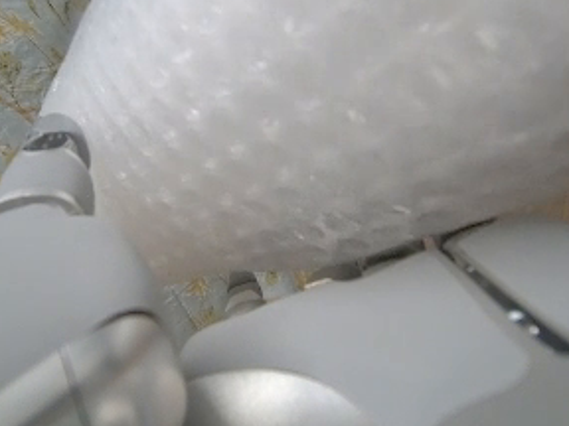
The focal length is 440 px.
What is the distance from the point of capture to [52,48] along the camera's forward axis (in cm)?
65.0

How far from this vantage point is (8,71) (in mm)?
564

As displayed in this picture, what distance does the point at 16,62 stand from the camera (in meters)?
0.58

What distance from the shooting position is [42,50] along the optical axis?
2.076ft
